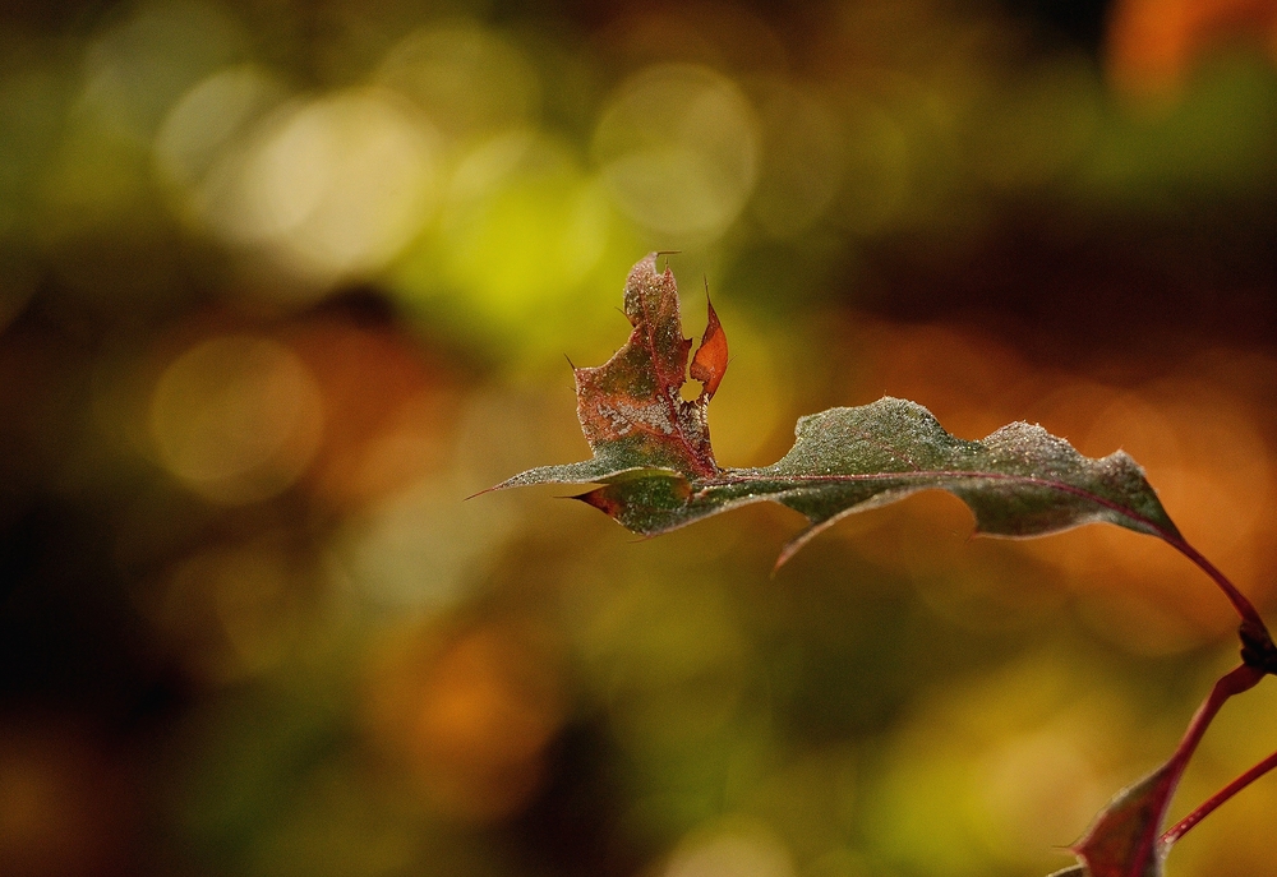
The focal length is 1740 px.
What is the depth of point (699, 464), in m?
0.20
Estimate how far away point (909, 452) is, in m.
0.20
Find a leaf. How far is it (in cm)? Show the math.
Pixel: (824, 448)
Edge pixels: (579, 412), (1166, 515)
Span in the image = √((1166 − 579)² + (515 − 412)²) = 596 px
Actual span ≈ 6.8 cm
Depth = focal length × actual span ÷ span in the image = 1740 × 6.8 ÷ 596 = 19.9 cm
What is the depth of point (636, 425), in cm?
20.5
